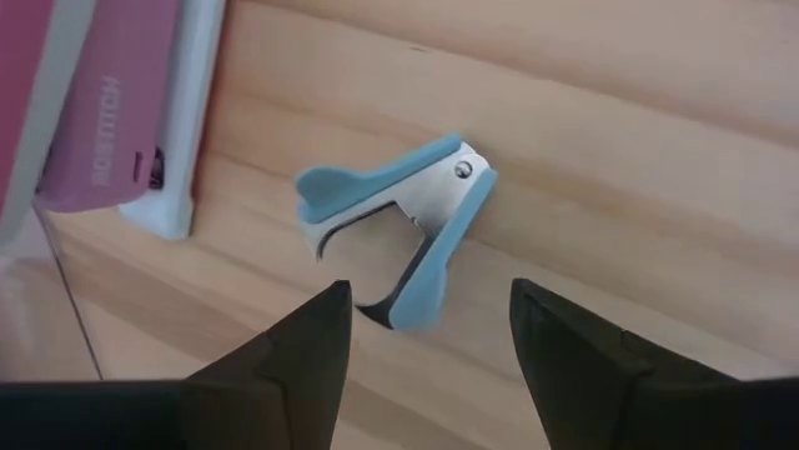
**Question:** How far is the staple remover at (431, 191) beyond where the jaws currently end, along the gripper axis?
**Answer:** 13mm

**Question:** You're looking through the wrist camera. How would you move to aim straight at the staple remover at (431, 191)?
**Answer:** 1mm to the left; 25mm up

